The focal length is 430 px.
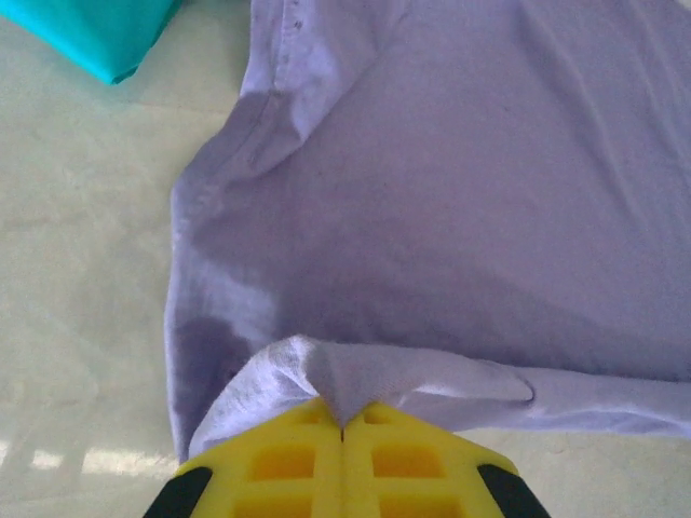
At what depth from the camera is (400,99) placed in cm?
26.7

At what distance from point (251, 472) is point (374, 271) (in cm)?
21.2

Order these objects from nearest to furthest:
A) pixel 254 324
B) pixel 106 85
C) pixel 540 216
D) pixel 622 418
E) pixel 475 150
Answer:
pixel 106 85, pixel 254 324, pixel 475 150, pixel 540 216, pixel 622 418

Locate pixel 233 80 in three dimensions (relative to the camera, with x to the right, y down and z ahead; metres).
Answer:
(-0.056, -0.096, 0.225)

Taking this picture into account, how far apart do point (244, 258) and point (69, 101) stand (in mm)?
110

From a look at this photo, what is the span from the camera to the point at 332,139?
0.826ft

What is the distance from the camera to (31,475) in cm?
20.7

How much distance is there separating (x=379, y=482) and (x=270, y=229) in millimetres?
192

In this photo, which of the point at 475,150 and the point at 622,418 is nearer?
the point at 475,150

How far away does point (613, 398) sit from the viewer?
1.161 ft

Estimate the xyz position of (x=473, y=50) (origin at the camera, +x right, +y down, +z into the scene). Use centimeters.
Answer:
(9.1, -14.3, 28.6)

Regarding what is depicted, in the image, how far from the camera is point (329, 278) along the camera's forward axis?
261 millimetres

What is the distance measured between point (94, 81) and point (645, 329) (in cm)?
48.5

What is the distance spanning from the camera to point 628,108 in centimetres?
35.9

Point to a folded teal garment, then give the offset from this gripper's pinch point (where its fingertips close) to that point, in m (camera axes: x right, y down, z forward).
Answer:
[97,32], offset (-0.095, -0.124, 0.070)

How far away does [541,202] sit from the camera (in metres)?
0.329

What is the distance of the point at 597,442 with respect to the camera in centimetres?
39.3

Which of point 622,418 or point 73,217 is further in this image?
point 622,418
